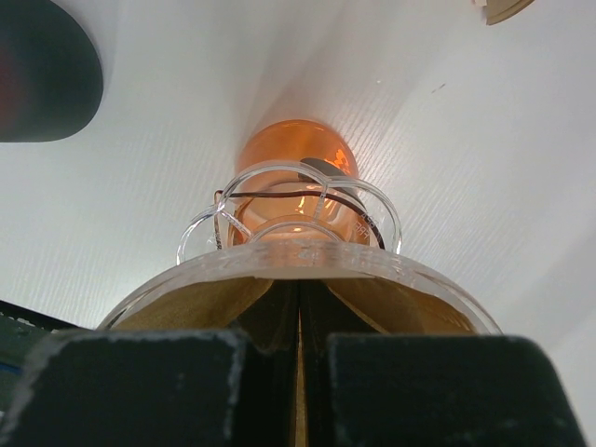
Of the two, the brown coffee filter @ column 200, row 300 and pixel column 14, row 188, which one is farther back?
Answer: pixel column 14, row 188
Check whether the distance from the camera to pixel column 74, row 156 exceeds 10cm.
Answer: Yes.
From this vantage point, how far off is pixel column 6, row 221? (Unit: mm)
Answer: 282
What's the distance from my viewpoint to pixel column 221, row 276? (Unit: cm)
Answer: 10.2
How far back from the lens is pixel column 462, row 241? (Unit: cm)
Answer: 30.1
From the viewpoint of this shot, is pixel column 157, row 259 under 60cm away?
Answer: Yes.
